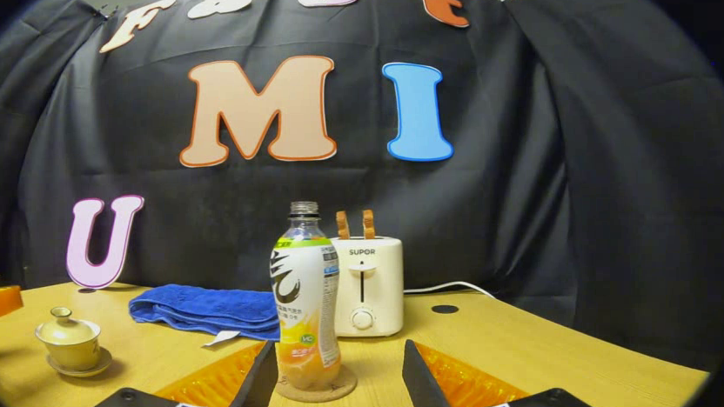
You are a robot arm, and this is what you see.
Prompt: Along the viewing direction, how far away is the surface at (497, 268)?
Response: I'd estimate 701 mm.

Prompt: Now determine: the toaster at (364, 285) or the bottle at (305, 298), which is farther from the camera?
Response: The toaster.

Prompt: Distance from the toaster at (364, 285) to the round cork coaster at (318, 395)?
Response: ~218 mm

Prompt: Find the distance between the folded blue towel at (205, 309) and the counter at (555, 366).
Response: About 556 mm, straight-line.

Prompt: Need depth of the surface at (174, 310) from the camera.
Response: Somewhere near 381 mm.

